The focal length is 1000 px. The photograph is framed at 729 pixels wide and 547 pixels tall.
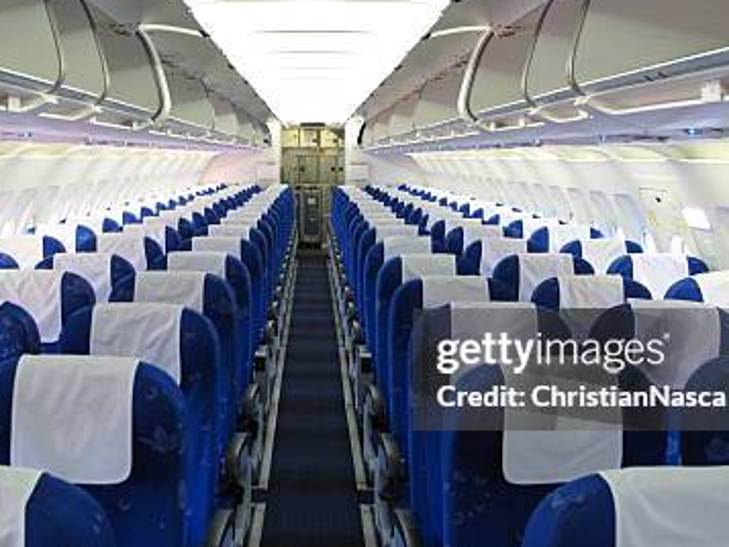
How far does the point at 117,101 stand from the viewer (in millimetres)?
6530

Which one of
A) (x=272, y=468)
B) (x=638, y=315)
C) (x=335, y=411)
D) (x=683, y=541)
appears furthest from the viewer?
(x=335, y=411)

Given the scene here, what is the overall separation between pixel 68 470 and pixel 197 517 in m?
1.36

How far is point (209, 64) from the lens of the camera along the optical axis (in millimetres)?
9507

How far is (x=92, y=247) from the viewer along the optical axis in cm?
970

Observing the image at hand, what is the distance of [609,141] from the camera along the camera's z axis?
7.79 meters

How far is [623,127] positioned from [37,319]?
11.8 ft

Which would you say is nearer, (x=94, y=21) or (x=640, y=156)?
(x=94, y=21)

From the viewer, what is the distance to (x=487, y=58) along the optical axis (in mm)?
7557

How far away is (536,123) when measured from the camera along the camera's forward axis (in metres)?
7.06

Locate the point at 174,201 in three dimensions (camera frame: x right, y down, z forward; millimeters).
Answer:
(-4035, -1539, 21058)

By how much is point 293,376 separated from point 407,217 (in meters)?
4.19

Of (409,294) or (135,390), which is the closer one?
(135,390)

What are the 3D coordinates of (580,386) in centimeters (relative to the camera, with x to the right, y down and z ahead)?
(67, 35, 322)

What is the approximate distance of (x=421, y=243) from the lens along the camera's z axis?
8.97 meters

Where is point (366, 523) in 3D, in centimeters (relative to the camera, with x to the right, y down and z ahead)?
(1, 157, 643)

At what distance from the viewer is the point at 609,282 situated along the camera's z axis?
6.11 m

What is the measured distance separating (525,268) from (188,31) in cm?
290

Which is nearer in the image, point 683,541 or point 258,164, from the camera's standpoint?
point 683,541

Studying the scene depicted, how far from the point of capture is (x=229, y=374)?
17.9 feet

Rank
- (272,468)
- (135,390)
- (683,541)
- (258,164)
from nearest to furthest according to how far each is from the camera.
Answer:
(683,541) < (135,390) < (272,468) < (258,164)

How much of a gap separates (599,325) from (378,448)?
1266 mm

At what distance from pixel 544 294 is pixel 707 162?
3.10 m
